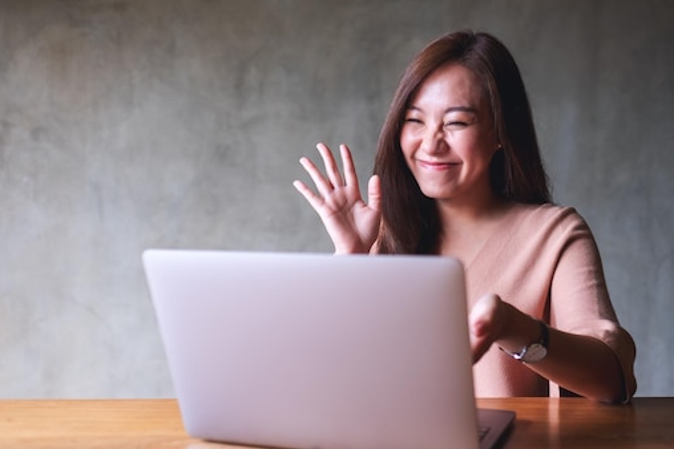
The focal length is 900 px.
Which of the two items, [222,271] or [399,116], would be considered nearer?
[222,271]

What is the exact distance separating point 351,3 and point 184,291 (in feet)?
9.23

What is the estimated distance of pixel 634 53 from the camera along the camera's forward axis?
144 inches

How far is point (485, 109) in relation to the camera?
1.90 m

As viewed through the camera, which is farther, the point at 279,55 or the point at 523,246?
the point at 279,55

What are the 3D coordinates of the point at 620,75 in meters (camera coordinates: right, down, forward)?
(1.16, -0.61, 3.66)

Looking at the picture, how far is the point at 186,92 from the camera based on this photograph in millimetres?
3743

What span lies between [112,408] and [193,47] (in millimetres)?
2578

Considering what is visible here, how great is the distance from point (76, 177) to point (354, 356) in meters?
2.98

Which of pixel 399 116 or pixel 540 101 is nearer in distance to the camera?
pixel 399 116

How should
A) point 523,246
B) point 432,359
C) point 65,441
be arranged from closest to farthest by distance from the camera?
1. point 432,359
2. point 65,441
3. point 523,246

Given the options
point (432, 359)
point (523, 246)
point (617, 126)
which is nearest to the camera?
point (432, 359)

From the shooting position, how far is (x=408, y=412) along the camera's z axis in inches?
39.6

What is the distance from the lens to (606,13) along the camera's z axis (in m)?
3.65

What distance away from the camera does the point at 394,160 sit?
79.0 inches

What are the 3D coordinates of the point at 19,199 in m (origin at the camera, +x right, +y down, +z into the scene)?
(-1.31, -0.10, 3.76)

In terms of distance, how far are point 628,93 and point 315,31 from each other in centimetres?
131

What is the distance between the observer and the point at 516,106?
1.92 metres

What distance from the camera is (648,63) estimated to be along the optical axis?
3649 mm

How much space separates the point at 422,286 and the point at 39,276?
123 inches

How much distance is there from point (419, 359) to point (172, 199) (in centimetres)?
290

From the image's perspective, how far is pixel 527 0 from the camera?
12.0ft

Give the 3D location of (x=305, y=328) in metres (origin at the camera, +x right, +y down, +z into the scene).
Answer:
(-0.04, 0.12, 1.01)
